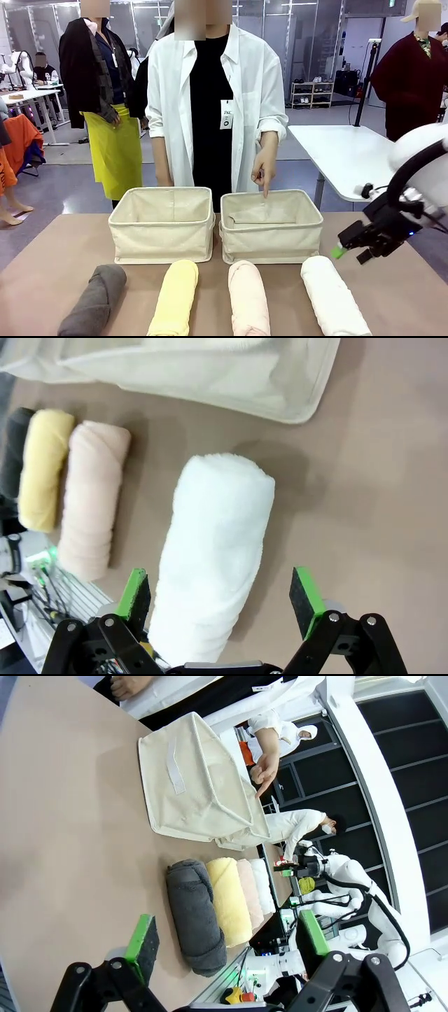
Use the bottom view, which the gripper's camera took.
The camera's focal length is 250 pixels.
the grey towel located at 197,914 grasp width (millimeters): 74
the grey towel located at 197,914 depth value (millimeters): 414
